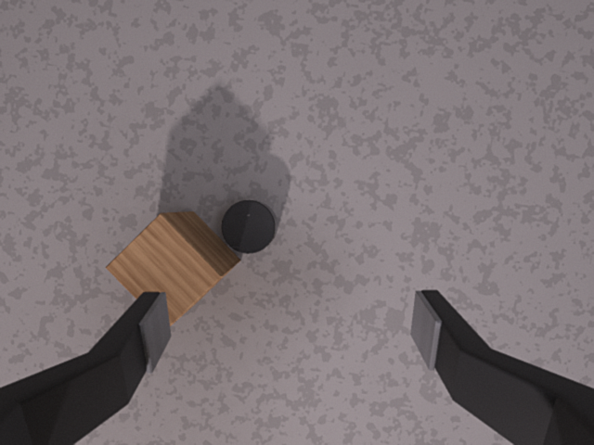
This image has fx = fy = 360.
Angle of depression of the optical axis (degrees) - 87 deg
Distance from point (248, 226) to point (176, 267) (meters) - 0.049m
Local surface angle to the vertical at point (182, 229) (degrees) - 1 deg
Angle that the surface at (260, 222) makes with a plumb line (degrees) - 90 deg
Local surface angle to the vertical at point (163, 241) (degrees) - 90 deg
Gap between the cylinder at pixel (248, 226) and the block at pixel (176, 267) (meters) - 0.006m
